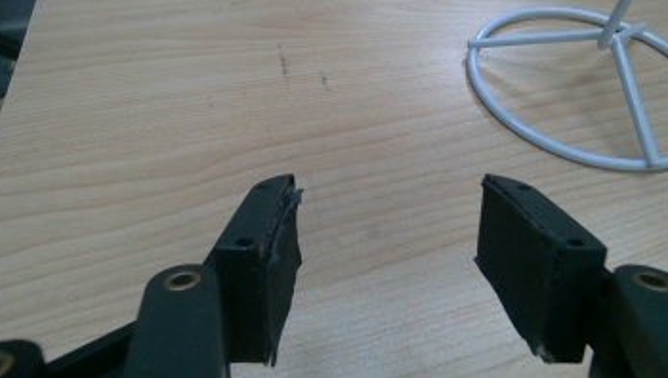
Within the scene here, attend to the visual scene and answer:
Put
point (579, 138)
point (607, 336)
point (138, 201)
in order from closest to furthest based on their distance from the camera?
point (607, 336), point (138, 201), point (579, 138)

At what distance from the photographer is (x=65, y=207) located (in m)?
0.18

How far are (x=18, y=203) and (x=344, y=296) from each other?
0.493ft

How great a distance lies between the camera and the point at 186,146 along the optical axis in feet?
0.67

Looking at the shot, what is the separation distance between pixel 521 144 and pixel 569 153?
0.87 inches

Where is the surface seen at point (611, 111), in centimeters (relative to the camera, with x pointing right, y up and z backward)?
(15.1, 4.2, -21.8)

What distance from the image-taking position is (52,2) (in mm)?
280

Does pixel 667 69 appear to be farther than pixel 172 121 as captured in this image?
Yes

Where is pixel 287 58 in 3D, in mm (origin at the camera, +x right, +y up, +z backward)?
(-27, 78, -245)

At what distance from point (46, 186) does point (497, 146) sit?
0.700 feet

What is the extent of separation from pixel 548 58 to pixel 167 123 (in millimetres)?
223

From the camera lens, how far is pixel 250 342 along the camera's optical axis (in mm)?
77

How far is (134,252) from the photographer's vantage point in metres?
0.17

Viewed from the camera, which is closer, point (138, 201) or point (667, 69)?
point (138, 201)

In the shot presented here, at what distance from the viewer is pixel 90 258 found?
16.9 centimetres

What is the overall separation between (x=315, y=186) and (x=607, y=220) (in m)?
0.13

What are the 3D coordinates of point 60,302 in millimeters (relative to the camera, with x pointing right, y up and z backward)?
(-103, -43, -159)

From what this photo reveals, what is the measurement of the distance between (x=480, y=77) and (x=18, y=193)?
235 mm

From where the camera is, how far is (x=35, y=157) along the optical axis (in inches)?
7.93

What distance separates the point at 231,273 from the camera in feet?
0.24

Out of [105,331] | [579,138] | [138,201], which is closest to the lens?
[105,331]

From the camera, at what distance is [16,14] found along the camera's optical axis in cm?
116.2

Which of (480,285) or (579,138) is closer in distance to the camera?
(480,285)
